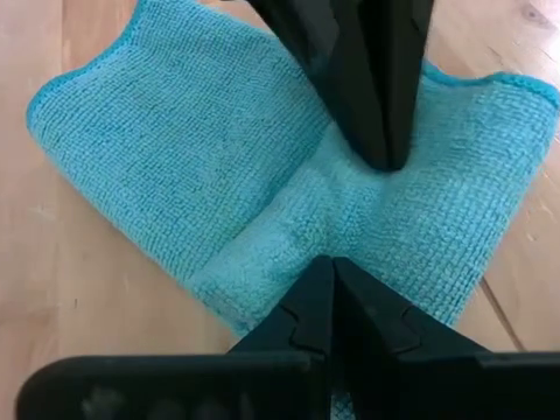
Operator: Depth-wise, how much farther is the spot at pixel (361,345) than the spot at pixel (539,385)?
Robot: Close to 0.039 metres.
Operator: depth from camera for the spot at pixel (490,90)
Robot: It's roughly 0.102 metres from the lens.
Operator: From this vantage point, how far off is the spot at pixel (208,176)?
Robot: Around 0.126 metres.
